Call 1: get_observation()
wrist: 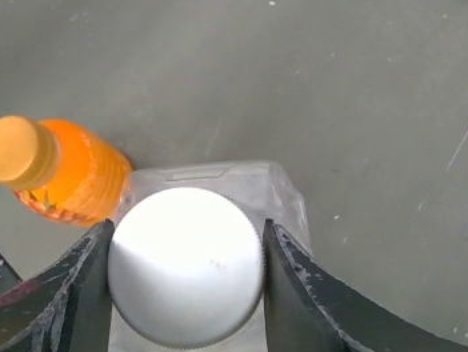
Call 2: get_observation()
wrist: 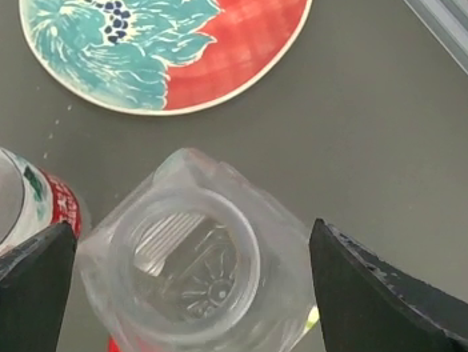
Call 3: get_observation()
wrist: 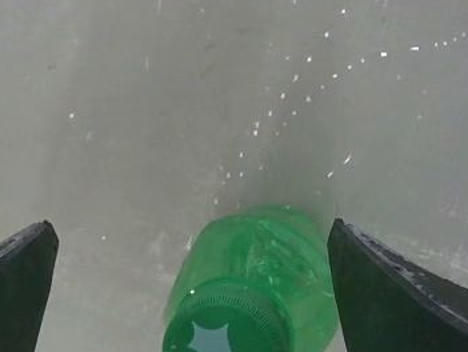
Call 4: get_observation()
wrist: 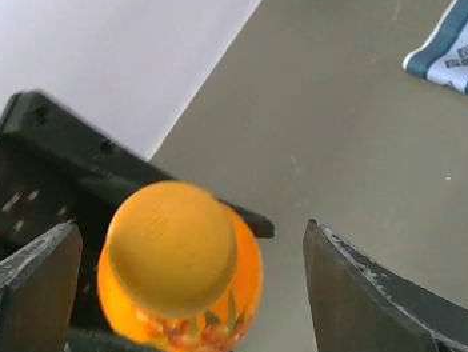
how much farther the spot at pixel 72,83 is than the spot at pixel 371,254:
0.20 m
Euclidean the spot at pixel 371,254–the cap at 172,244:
0.42 m
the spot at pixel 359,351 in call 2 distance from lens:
0.11 m
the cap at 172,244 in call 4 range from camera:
0.15 m
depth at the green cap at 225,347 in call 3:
0.12 m
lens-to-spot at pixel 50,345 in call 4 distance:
0.12 m
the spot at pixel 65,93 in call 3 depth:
0.30 m
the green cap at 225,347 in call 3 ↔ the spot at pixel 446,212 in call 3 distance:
0.18 m
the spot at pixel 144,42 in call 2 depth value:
0.38 m
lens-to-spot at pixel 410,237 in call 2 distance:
0.35 m
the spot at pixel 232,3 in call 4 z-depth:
0.84 m
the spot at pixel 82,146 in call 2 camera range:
0.37 m
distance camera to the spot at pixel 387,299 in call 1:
0.34 m
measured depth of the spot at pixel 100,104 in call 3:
0.29 m
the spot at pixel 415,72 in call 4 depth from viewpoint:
0.58 m
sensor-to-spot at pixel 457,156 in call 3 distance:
0.27 m
